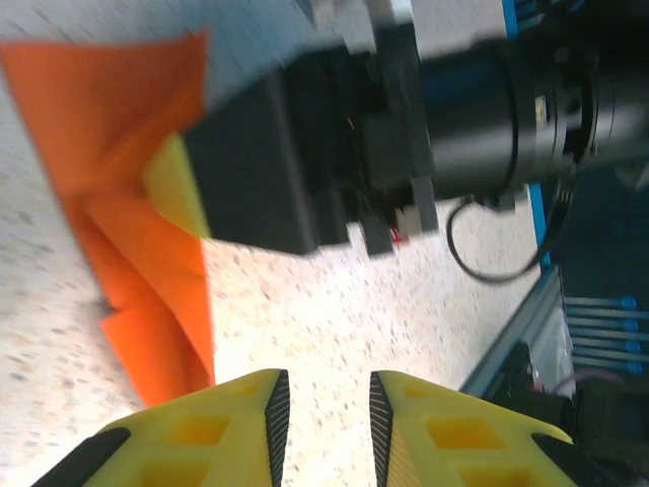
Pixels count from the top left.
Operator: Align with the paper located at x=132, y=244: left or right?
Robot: Left, that's it.
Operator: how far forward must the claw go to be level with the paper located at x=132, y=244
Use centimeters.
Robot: 6.8 cm ahead.
